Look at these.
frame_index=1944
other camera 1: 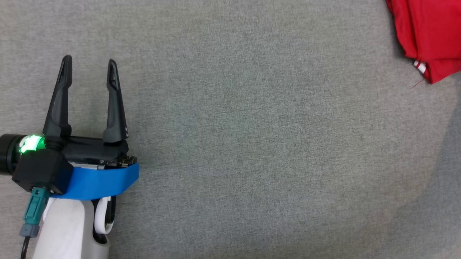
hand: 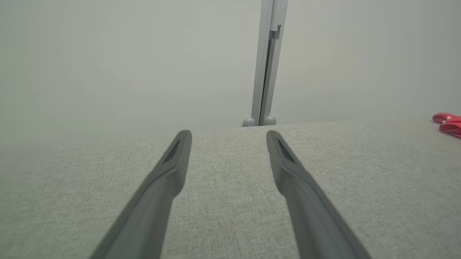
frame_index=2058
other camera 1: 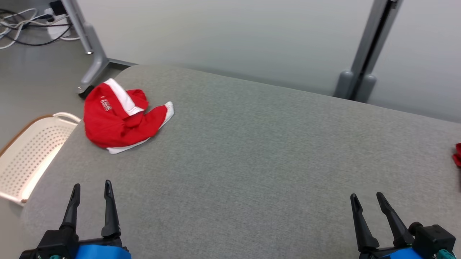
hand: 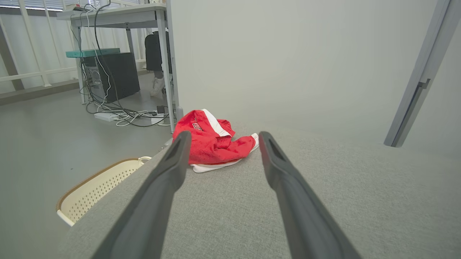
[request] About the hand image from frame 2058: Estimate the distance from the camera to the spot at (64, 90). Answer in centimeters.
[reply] 251
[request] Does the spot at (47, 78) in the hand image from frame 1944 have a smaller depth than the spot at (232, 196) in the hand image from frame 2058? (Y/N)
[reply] N
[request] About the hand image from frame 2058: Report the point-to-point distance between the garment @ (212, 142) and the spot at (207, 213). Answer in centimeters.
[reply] 12
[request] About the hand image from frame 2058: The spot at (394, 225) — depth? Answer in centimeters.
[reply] 22
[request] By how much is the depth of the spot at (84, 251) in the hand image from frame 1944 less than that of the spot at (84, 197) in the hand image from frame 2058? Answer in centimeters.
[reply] 50
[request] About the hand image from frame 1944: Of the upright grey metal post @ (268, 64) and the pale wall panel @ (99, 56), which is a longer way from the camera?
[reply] upright grey metal post
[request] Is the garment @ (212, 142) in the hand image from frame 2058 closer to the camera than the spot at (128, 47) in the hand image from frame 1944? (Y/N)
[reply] Y
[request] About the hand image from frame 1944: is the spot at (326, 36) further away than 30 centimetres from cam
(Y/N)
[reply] Y
